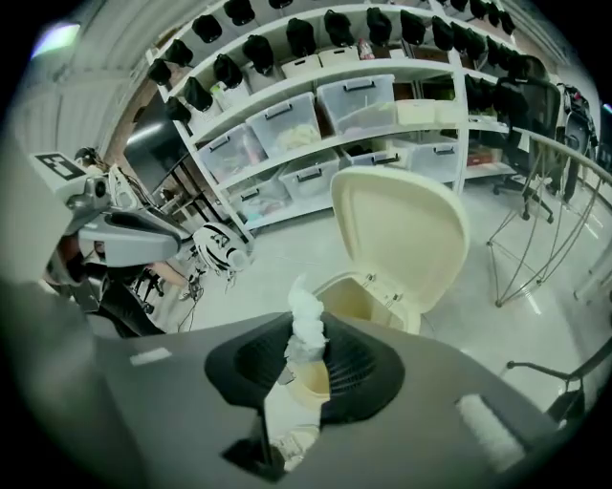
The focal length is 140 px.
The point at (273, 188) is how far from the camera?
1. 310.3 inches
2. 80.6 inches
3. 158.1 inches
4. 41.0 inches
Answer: 4
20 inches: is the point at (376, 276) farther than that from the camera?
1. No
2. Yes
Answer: 1
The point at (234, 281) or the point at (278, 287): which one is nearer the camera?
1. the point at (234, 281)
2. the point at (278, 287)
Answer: 2
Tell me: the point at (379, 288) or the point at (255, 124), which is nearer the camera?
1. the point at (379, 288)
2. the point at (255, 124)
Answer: 1
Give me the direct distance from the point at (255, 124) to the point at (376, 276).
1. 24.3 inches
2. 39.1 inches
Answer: 2
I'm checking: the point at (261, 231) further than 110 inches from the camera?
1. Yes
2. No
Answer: 2
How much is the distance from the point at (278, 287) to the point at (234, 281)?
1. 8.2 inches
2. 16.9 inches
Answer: 2
